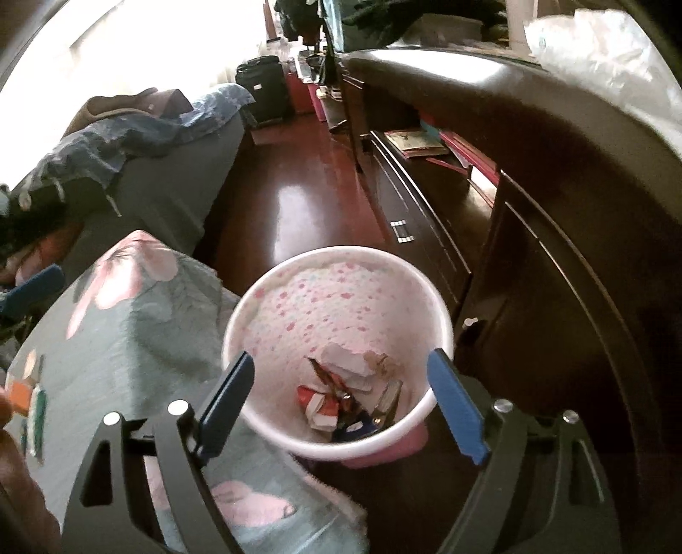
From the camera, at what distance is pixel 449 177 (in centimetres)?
48.1

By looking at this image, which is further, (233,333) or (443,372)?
(233,333)

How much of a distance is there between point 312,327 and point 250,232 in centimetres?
87.0

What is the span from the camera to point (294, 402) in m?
0.36

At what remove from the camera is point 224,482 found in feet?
0.53

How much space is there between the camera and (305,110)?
83.81 inches

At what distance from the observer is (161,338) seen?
0.709ft

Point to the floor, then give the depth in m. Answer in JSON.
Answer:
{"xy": [299, 200], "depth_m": 1.211}

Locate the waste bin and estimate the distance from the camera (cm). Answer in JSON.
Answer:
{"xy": [264, 420], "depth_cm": 19.5}

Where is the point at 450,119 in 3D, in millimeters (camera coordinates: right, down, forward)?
(123, -186, 237)

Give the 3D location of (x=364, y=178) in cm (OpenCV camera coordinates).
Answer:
(9.8, -45.5, 108.0)

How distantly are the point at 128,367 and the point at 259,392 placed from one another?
0.15 meters

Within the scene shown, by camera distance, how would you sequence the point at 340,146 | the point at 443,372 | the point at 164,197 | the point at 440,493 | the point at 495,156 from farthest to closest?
1. the point at 340,146
2. the point at 164,197
3. the point at 440,493
4. the point at 495,156
5. the point at 443,372

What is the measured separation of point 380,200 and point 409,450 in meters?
0.74

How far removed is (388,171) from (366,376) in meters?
0.48

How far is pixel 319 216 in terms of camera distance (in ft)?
3.62

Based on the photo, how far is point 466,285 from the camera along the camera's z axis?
0.34 metres

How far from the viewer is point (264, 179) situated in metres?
1.43

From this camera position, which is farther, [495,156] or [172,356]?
[172,356]
